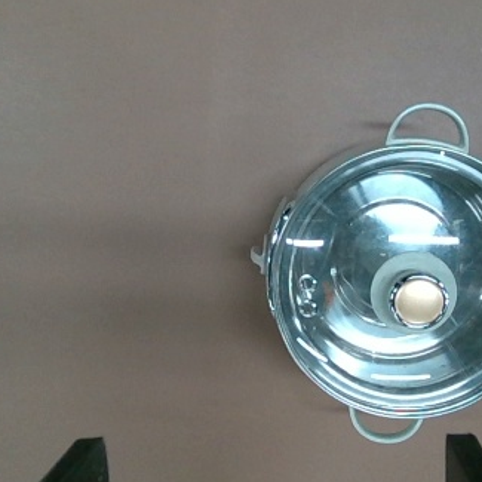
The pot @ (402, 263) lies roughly 12 in from the fingertips.
